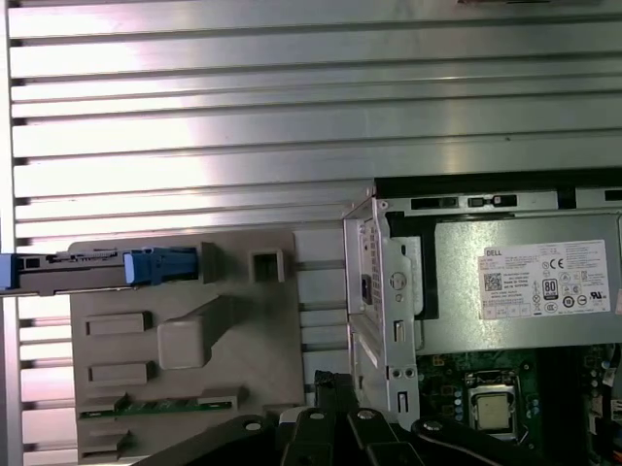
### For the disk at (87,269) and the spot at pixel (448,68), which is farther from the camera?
The spot at pixel (448,68) is more distant.

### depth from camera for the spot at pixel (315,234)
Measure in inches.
14.9 inches, roughly.

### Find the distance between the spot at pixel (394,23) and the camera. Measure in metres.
Approximately 0.389 metres.

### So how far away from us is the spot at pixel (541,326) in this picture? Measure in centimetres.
It's about 22.2 centimetres away.

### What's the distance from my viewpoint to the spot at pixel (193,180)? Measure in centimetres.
It's roughly 37.8 centimetres from the lens.

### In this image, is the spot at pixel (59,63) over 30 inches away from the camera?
no

